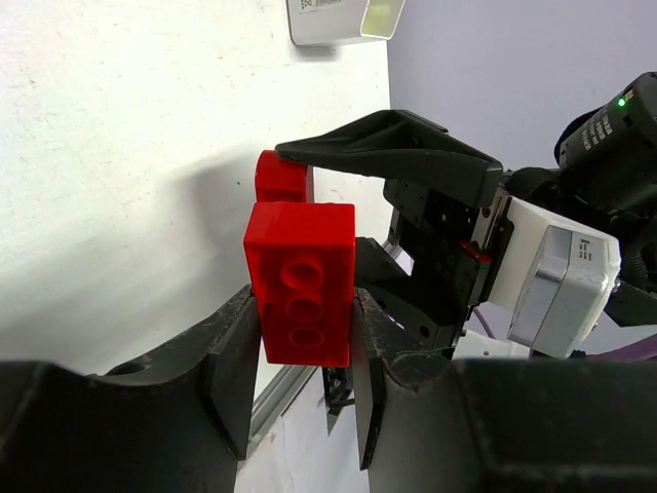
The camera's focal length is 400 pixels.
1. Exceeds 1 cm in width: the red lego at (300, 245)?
Yes.
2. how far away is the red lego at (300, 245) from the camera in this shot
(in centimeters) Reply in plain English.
From where the picture was taken, the red lego at (300, 245) is about 11.3 cm away.
